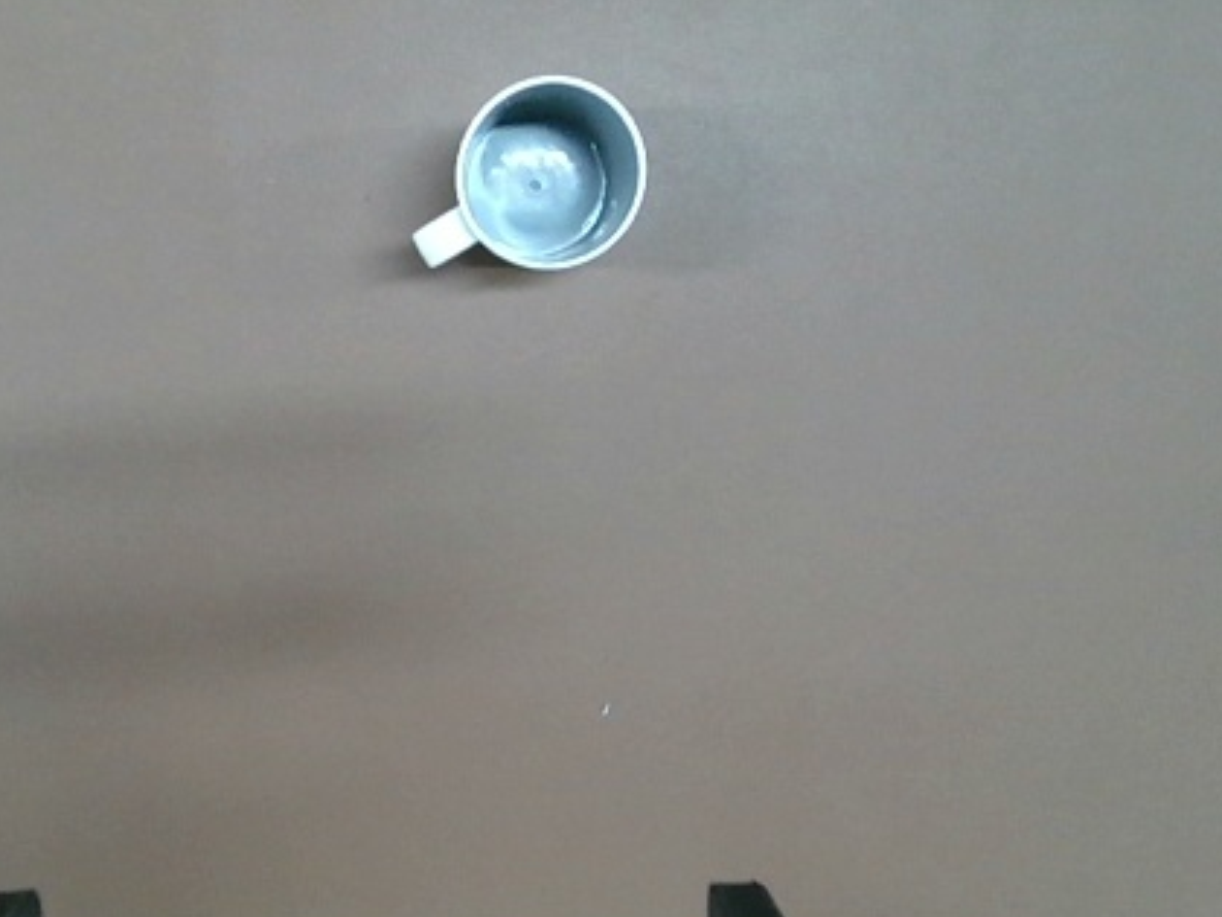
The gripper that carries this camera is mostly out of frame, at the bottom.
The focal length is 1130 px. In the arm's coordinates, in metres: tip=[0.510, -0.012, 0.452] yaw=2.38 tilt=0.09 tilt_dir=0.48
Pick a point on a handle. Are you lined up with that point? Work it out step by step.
Handle: at (443, 240)
Going straight down, the gripper lands at: (452, 432)
Error right in the image ≈ -0.001 m
Error up in the image ≈ 0.100 m
Image right, in the arm's axes = (cos(yaw), sin(yaw)) = (cos(2.38), sin(2.38)) = (-0.724, 0.690)
Image up, in the arm's axes = (-sin(yaw), cos(yaw)) = (-0.690, -0.724)
Move = error right × image right + error up × image up = -0.001 × (-0.724, 0.690) + 0.100 × (-0.690, -0.724) = (-0.068, -0.073) m
New position = tip + move = (0.510, -0.012) + (-0.068, -0.073) = (0.442, -0.085) m
Length of the move = √((-0.068)² + (-0.073)²) = 0.100 m
Lined up (within 0.02 m)? 0.100 ≥ 0.02, so no
